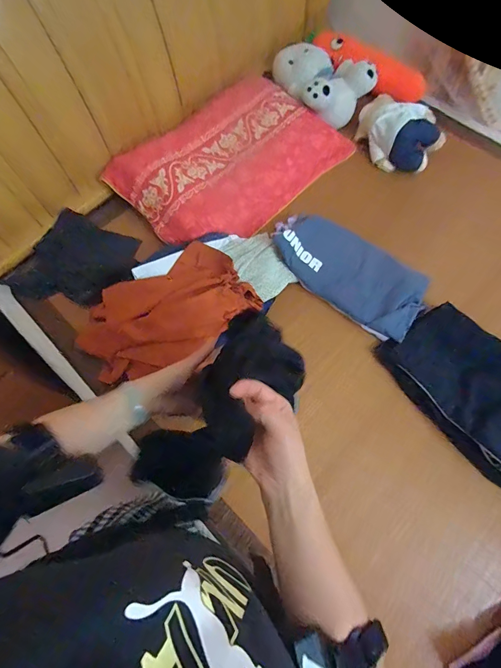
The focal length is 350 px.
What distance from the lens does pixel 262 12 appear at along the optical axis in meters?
1.07

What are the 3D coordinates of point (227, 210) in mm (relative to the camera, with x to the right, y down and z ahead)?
(-60, -328, 927)

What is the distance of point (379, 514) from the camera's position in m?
0.76

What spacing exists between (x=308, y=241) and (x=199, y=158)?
38.6 centimetres

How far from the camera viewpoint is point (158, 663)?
0.19 m

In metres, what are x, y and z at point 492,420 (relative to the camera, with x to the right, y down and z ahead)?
(0.526, 0.188, 0.761)

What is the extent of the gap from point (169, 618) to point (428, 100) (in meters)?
1.53

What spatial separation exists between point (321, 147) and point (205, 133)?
1.121 ft

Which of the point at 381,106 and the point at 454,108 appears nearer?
the point at 381,106

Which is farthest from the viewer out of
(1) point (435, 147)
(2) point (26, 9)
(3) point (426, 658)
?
(1) point (435, 147)

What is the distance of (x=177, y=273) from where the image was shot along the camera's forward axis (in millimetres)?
877

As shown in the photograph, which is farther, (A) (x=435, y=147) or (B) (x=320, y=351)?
(A) (x=435, y=147)

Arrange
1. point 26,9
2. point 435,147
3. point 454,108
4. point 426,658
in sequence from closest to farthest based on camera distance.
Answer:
point 426,658 → point 26,9 → point 435,147 → point 454,108

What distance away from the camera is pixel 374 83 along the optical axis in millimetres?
1065

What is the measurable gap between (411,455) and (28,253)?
1085 mm

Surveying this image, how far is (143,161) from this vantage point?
0.94 metres

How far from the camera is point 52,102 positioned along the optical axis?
0.83 metres

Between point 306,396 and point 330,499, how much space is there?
23.1cm

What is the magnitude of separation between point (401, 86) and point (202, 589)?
1.48 m

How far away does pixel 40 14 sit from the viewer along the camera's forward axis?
0.74m

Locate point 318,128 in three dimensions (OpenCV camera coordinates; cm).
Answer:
(20.0, -60.3, 102.6)

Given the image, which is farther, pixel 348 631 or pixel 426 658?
pixel 426 658

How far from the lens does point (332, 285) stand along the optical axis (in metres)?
0.91
